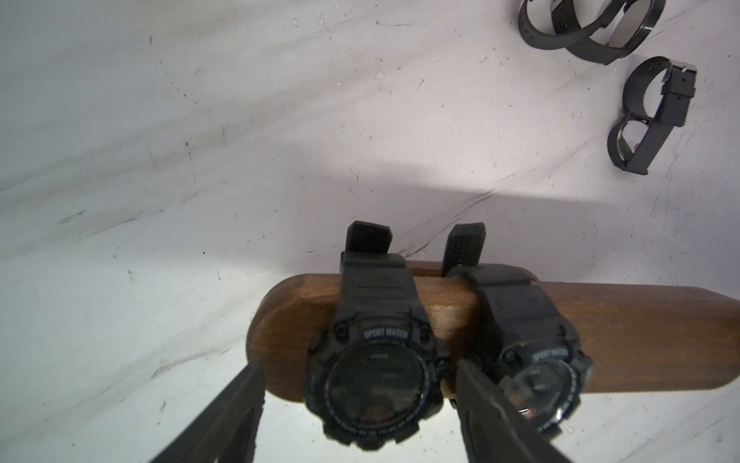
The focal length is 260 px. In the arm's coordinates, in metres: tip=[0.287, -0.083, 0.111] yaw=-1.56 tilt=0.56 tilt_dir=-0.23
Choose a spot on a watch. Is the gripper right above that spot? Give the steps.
Watch: at (376, 381)
Spot straight below the gripper: (364, 375)
Error right in the picture: about 0.002 m
Error up in the picture: about 0.002 m
Picture right, in the arm's axes = (cos(yaw), sin(yaw)) = (cos(-1.56), sin(-1.56)) = (0.011, -1.000)
Picture up, in the arm's axes = (-sin(yaw), cos(yaw)) = (1.000, 0.011)
Move = error right * picture right + error up * picture up = 0.002 * (0.011, -1.000) + 0.002 * (1.000, 0.011) = (0.002, -0.002) m
New position = tip + move = (0.287, -0.083) + (0.002, -0.002) = (0.289, -0.085) m
Distance to move = sqrt(0.002^2 + (-0.002)^2) = 0.003 m
Lined up (within 0.02 m)? 0.003 < 0.02, so yes
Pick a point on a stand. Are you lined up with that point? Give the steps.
Stand: at (640, 341)
Spot straight below the gripper: (364, 375)
Error right in the picture: about 0.133 m
Error up in the picture: about 0.003 m
Picture right, in the arm's axes = (cos(yaw), sin(yaw)) = (cos(-1.56), sin(-1.56)) = (0.011, -1.000)
Picture up, in the arm's axes = (-sin(yaw), cos(yaw)) = (1.000, 0.011)
Move = error right * picture right + error up * picture up = 0.133 * (0.011, -1.000) + 0.003 * (1.000, 0.011) = (0.004, -0.133) m
New position = tip + move = (0.287, -0.083) + (0.004, -0.133) = (0.291, -0.216) m
Distance to move = sqrt(0.004^2 + (-0.133)^2) = 0.133 m
Lined up (within 0.02 m)? 0.133 >= 0.02, so no
